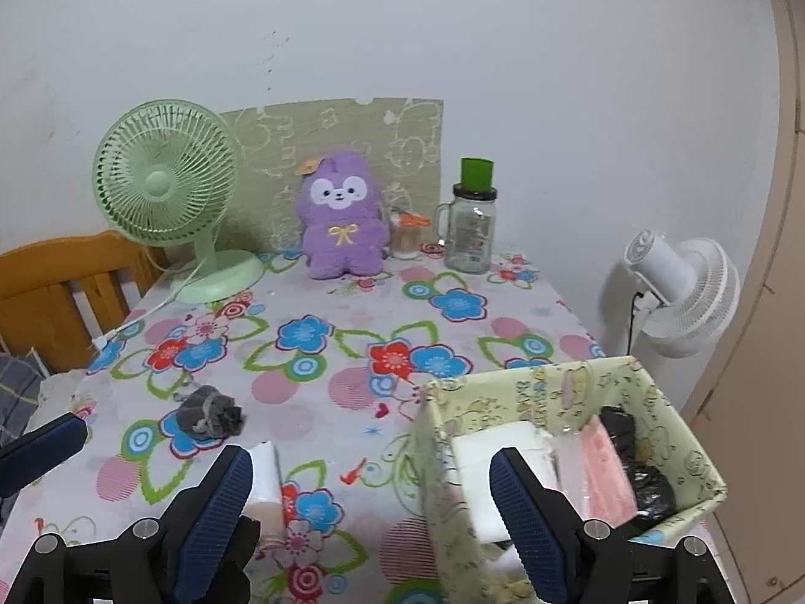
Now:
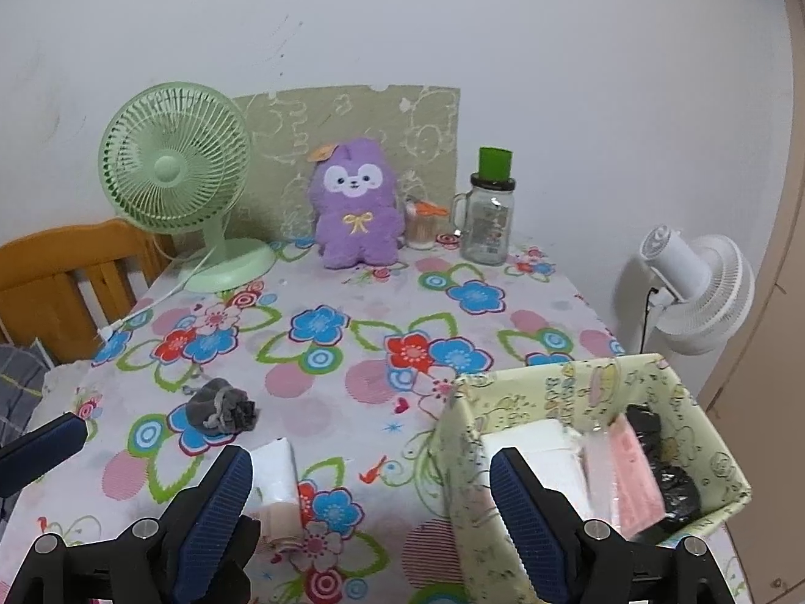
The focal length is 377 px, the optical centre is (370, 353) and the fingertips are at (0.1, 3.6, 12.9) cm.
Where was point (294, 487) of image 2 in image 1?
[278, 488]
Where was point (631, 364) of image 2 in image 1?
[604, 367]
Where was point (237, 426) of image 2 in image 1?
[225, 431]
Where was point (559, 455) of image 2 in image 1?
[531, 455]
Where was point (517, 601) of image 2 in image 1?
[480, 591]
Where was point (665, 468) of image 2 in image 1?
[639, 467]
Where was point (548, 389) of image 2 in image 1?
[519, 392]
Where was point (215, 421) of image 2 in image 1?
[203, 425]
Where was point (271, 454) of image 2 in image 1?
[256, 456]
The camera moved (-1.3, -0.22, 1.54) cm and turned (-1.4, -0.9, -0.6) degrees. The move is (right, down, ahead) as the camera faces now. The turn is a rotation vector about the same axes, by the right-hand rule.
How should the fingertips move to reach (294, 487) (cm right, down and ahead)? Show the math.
In image 1: (278, 488)
Lens distortion: too large to triangulate
Depth by eye ≈ 27.4 cm
Right of the camera ≈ -5.8 cm
Down from the camera ≈ 10.3 cm
From the fingertips = (right, down, depth) − fingertips = (-5.8, 10.3, 27.4) − (0.1, 3.6, 12.9) = (-5.9, 6.7, 14.5) cm
If I closed now, would that point be between the fingertips? no
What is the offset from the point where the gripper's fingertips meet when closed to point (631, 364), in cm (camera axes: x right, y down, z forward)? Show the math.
In image 1: (604, 367)
Lens distortion: too large to triangulate
Depth by eye ≈ 24.9 cm
Right of the camera ≈ 21.0 cm
Down from the camera ≈ 0.9 cm
From the fingertips = (right, down, depth) − fingertips = (21.0, 0.9, 24.9) − (0.1, 3.6, 12.9) = (20.9, -2.7, 12.0) cm
If I closed now, would that point be between the fingertips? no
